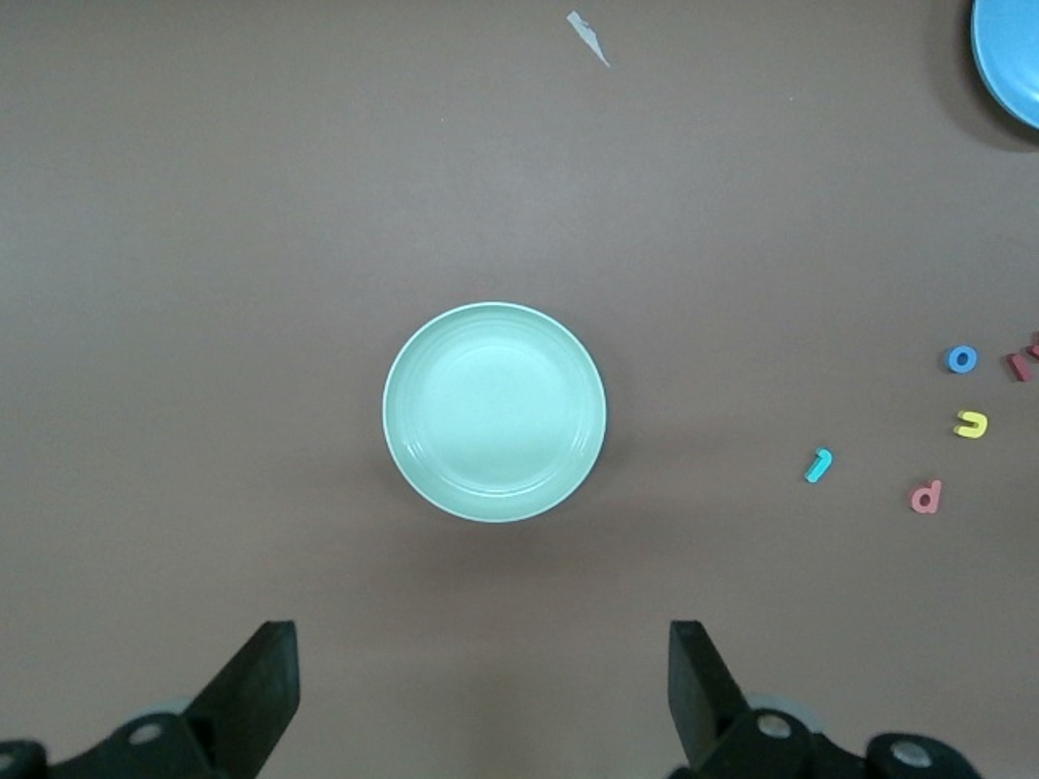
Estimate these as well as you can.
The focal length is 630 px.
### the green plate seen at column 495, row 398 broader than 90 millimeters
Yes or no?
yes

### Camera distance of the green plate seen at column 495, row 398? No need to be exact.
The green plate seen at column 495, row 398 is at a depth of 57 centimeters.

